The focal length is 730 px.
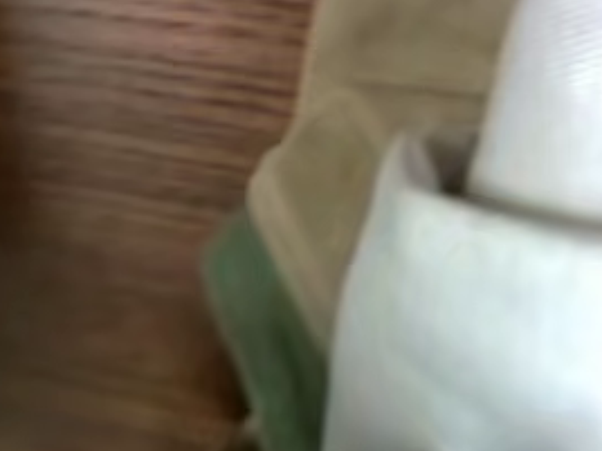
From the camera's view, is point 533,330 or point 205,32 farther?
point 205,32

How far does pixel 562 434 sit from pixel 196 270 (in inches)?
2.55

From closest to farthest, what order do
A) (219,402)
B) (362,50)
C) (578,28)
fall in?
(578,28) < (362,50) < (219,402)

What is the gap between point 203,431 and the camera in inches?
5.75

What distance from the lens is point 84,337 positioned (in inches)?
5.54

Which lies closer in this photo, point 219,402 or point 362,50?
point 362,50

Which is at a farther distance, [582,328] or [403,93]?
[403,93]

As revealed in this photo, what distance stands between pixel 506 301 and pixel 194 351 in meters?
0.065

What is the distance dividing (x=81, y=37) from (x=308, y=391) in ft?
0.231

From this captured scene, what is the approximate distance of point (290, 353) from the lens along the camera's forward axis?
0.122 metres

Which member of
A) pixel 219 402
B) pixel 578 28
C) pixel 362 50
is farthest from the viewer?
pixel 219 402

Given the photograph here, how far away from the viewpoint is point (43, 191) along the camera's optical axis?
13.0 centimetres

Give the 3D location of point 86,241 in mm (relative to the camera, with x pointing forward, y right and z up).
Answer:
(133, -40, -3)

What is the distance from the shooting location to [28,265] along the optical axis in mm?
136

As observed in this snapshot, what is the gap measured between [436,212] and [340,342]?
24 mm

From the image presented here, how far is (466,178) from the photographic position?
4.01 inches

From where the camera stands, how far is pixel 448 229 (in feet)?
0.311

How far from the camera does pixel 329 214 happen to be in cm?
11.8

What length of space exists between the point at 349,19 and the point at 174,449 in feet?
0.300

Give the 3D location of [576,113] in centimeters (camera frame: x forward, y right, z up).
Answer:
(9.1, 3.1, 1.3)

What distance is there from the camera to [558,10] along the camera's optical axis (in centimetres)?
9.0

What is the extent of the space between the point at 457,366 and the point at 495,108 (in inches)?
1.31

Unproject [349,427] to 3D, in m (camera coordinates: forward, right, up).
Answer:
(0.108, 0.007, -0.029)
